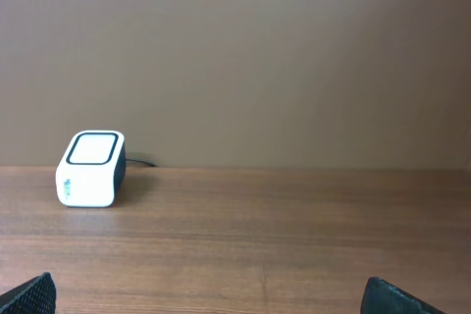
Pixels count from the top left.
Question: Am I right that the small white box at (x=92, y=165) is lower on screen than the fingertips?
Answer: No.

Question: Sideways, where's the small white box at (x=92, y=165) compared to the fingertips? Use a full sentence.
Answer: Lining my fingers up with the small white box takes a sideways move of 7.1in left.

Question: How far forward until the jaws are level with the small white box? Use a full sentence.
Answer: The along-axis distance from the fingertips to the small white box works out to 14.9in.

